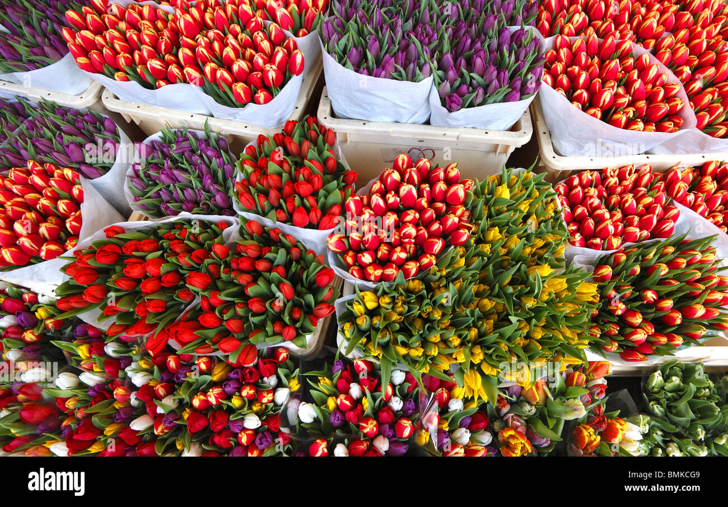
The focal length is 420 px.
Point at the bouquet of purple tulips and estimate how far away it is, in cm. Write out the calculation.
Location: (488, 65)
Edge pixels: (434, 75), (540, 55)
Size in the image = √((540 - 434)² + (75 - 55)²) = 108 px
Real size ≈ 19.9 cm
Depth = focal length × real size / size in the image = 420 × 19.9 / 108 = 77.4 cm
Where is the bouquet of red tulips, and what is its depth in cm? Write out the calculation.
Location: (255, 295)
Edge pixels: (147, 344), (329, 267)
Size in the image = √((329 - 147)² + (344 - 267)²) = 198 px
Real size ≈ 32.0 cm
Depth = focal length × real size / size in the image = 420 × 32.0 / 198 = 67.9 cm
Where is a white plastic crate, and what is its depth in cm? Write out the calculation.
Location: (197, 121)
Edge pixels: (108, 108), (304, 108)
Size in the image = 304 - 108 = 196 px
Real size ≈ 41.2 cm
Depth = focal length × real size / size in the image = 420 × 41.2 / 196 = 88.3 cm
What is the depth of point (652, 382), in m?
0.812
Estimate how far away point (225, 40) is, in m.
0.807
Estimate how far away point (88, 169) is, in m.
0.852
